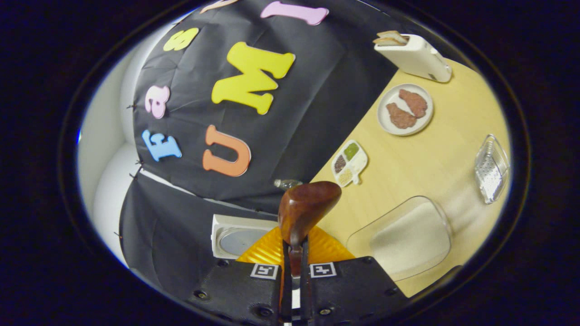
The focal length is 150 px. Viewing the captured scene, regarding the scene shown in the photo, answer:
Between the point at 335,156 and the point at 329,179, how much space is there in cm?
11.7

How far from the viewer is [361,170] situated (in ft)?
1.437

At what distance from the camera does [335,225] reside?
459 mm

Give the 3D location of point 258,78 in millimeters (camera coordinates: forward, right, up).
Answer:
(515, -138, 423)

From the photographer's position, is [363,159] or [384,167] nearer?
[384,167]

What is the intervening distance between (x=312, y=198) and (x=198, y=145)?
826 millimetres

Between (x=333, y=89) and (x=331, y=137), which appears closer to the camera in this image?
(x=333, y=89)

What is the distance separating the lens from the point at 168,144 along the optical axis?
653mm

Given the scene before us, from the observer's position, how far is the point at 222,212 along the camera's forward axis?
3.024 ft

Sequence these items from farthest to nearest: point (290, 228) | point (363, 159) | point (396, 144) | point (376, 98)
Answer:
1. point (376, 98)
2. point (363, 159)
3. point (396, 144)
4. point (290, 228)

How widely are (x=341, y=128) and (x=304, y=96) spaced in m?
0.246

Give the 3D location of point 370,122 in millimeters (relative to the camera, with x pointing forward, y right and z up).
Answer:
(468, 299, 183)

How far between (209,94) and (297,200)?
28.82 inches

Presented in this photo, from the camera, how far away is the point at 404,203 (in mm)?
261

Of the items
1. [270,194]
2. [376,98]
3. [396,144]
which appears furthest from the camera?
[270,194]

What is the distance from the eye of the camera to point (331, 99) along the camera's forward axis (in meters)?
0.565

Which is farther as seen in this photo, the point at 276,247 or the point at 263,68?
the point at 263,68

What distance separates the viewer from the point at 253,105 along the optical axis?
23.66 inches

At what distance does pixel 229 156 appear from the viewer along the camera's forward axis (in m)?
0.755

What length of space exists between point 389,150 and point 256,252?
1.428 ft

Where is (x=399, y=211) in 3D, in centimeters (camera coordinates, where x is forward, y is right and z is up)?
(26.5, 26.1, -12.6)

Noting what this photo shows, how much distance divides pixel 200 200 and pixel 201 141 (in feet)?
1.607

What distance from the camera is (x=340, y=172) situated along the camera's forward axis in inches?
21.30
